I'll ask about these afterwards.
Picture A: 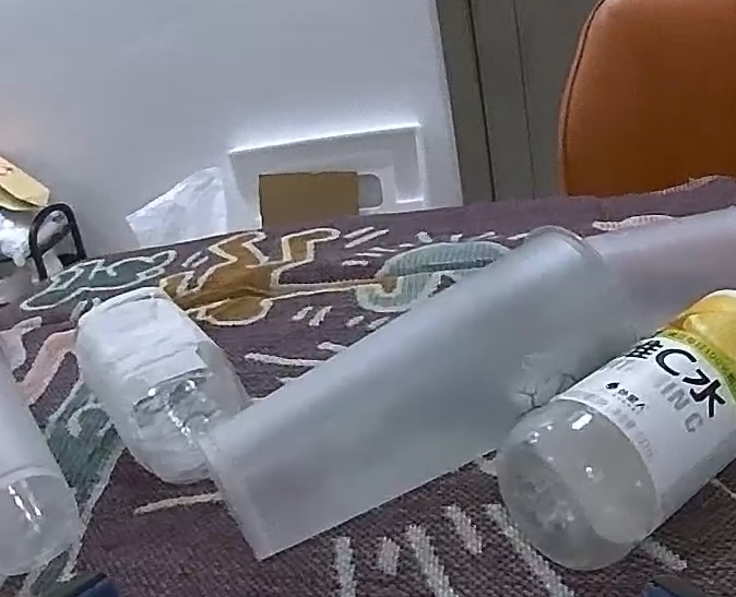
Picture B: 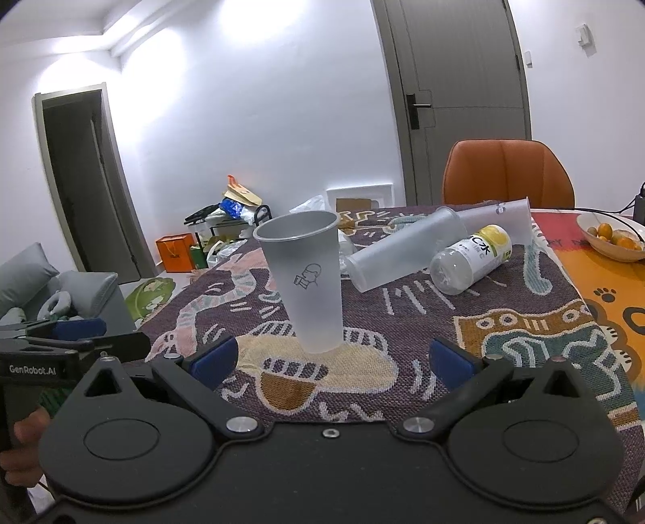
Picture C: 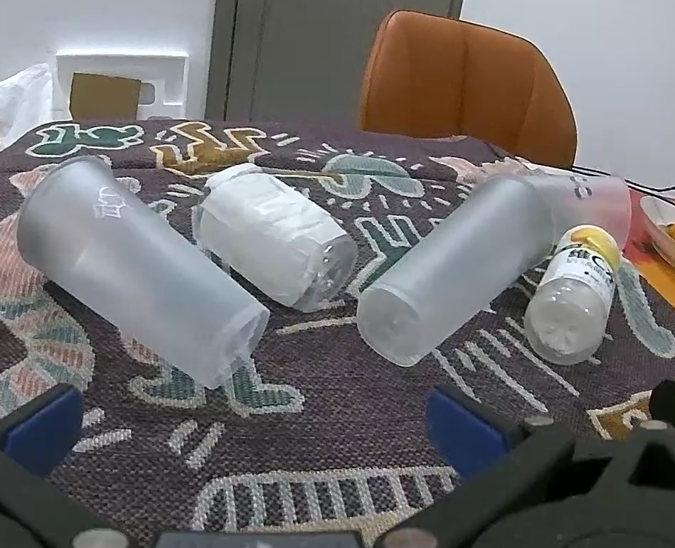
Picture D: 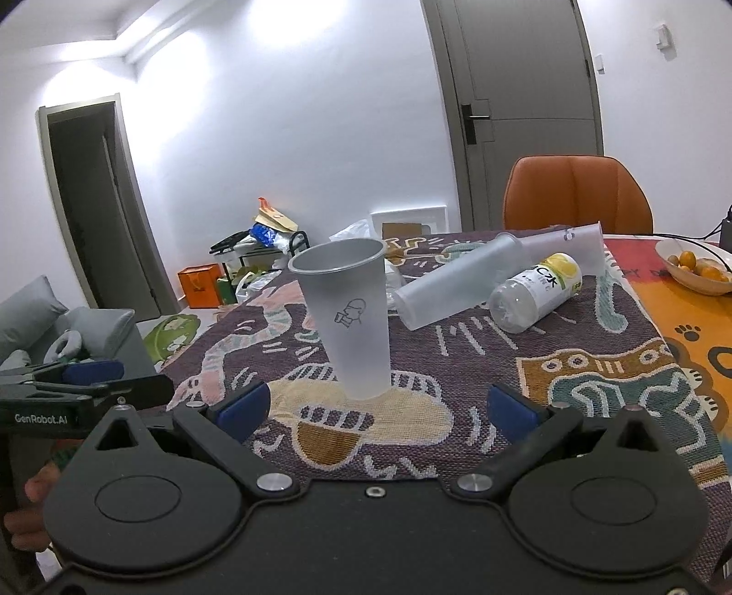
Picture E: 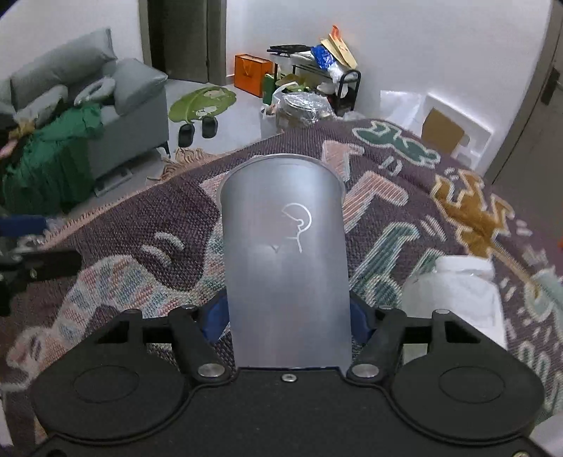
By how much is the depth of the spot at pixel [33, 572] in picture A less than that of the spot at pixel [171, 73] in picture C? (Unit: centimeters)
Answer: 129.2 cm.
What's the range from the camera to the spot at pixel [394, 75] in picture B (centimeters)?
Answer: 154.7 cm.
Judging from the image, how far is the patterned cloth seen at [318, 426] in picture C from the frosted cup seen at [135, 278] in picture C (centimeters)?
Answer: 12.8 cm.
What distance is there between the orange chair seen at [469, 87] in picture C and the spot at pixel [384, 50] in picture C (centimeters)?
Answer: 21.2 cm.
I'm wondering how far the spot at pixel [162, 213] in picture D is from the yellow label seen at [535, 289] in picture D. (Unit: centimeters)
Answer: 298.4 cm.
